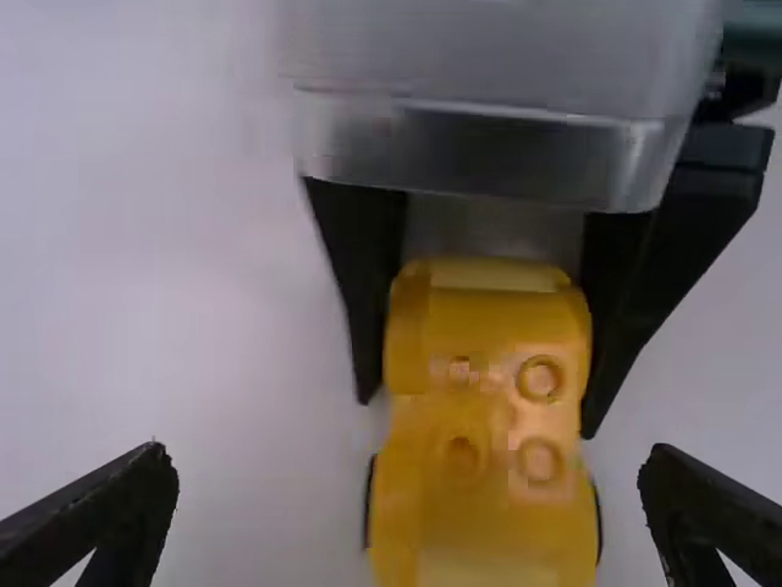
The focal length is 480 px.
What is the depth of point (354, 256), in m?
0.126
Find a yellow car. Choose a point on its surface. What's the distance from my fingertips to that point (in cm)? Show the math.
Where the fingertips would meet: at (403, 471), depth ≈ 9.5 cm
Yellow car: at (489, 428), depth ≈ 12.0 cm
Ahead = object depth − fingertip depth = 12.0 − 9.5 = 2.5 cm
Right of the fingertips ≈ 2.2 cm
Down from the fingertips ≈ -0.2 cm
Distance = √(ahead² + right² + down²) = √(2.5² + 2.2² + (-0.2)²) = 3.3 cm
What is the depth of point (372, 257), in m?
0.126
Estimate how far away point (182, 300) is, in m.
0.176
